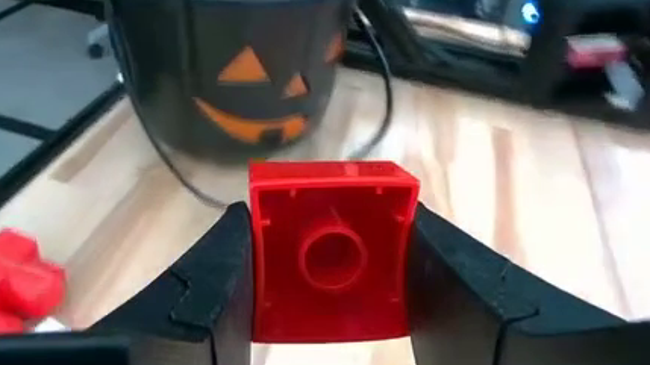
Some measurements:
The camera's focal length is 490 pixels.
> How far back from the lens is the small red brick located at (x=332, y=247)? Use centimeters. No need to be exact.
About 10 cm from the camera.
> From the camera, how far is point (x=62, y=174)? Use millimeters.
The camera is 318 mm from point (x=62, y=174).
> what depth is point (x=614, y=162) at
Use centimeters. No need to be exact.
Around 41 cm.
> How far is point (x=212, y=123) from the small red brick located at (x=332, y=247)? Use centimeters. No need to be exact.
approx 22 cm
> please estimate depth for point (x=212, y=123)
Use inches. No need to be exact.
Depth: 12 in.
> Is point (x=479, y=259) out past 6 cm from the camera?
yes
